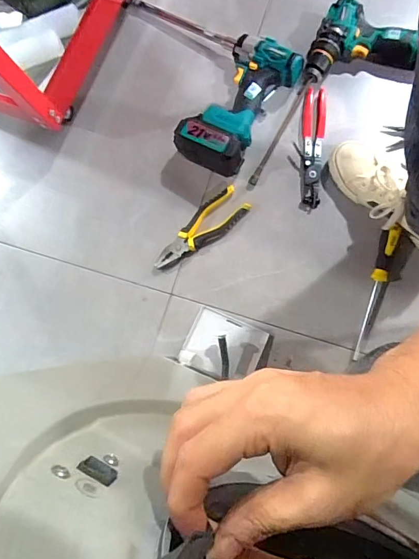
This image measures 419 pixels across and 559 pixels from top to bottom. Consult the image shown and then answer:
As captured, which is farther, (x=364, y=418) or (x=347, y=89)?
(x=347, y=89)

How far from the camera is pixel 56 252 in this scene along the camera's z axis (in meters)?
0.699

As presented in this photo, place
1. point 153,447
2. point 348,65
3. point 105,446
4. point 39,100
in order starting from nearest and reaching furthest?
point 105,446 → point 153,447 → point 39,100 → point 348,65

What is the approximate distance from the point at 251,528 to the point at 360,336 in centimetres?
49.2

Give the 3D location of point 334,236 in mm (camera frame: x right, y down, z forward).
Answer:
(210, -73, 656)

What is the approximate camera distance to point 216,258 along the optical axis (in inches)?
26.45

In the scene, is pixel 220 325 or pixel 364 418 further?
pixel 220 325

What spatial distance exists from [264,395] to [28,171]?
677 millimetres

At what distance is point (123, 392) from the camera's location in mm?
319

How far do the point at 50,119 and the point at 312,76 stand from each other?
17.06 inches

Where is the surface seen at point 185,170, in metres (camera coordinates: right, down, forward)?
(-0.040, -0.189, 0.693)

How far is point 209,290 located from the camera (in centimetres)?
66.8

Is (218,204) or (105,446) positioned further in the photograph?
(218,204)

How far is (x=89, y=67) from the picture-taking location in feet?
2.449

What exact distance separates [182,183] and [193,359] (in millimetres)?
294

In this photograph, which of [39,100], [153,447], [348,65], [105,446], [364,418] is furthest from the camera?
[348,65]

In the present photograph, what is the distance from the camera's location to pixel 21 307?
0.689 metres

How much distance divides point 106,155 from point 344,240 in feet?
1.429

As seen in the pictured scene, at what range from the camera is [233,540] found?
0.619ft

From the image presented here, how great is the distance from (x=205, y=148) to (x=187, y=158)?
0.213 ft

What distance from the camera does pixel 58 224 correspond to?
705mm

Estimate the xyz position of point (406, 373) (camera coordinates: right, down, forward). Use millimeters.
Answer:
(100, 47, 198)

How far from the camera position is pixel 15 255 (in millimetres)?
703
